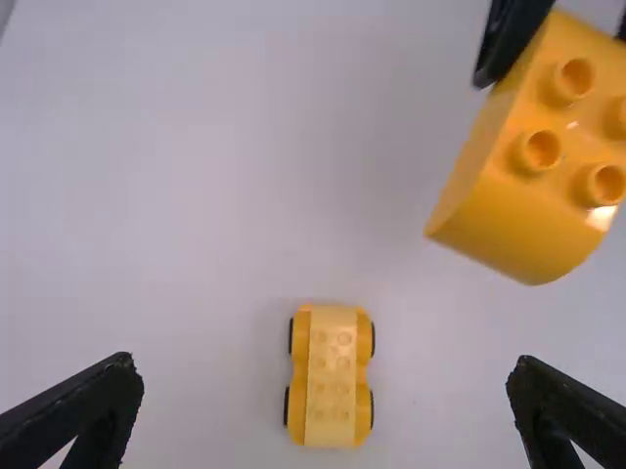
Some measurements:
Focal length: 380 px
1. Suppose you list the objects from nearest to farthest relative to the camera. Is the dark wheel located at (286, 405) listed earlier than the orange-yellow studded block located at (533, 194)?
no
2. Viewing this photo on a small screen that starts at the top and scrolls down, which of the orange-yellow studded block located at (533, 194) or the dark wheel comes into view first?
the orange-yellow studded block
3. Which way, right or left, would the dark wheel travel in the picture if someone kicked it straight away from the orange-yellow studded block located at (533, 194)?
left
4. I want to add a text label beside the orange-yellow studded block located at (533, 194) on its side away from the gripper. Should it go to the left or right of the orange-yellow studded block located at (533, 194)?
right
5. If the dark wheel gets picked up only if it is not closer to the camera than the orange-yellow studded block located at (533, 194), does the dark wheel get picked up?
yes
